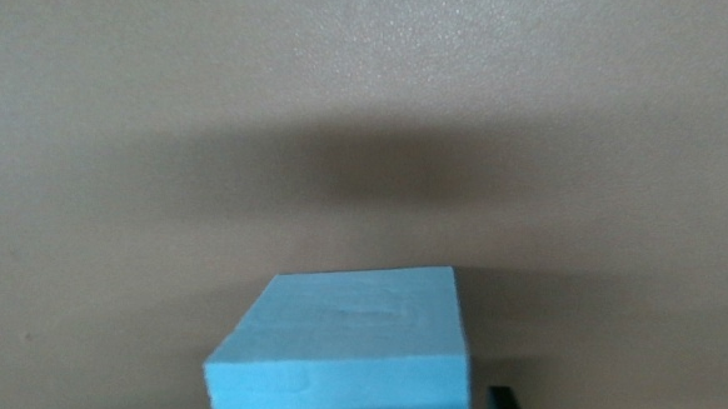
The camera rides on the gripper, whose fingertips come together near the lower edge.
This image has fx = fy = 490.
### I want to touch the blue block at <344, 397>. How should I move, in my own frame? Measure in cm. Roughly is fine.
left by 0 cm, then up by 3 cm, then back by 6 cm

